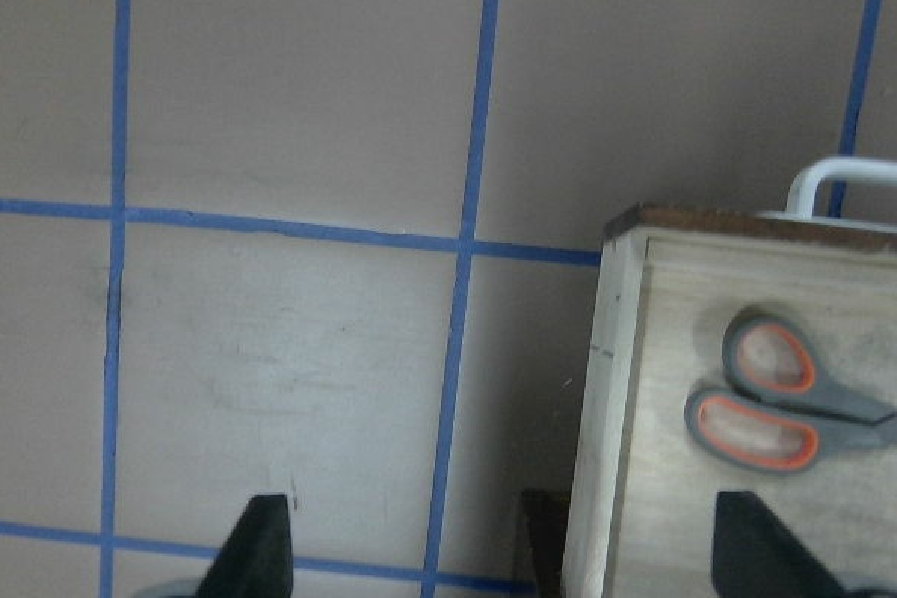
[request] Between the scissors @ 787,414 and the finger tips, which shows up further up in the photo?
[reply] the scissors @ 787,414
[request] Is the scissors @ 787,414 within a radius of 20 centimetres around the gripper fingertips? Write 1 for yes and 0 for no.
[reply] 0
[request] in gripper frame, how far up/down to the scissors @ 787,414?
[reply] 4.5 centimetres down
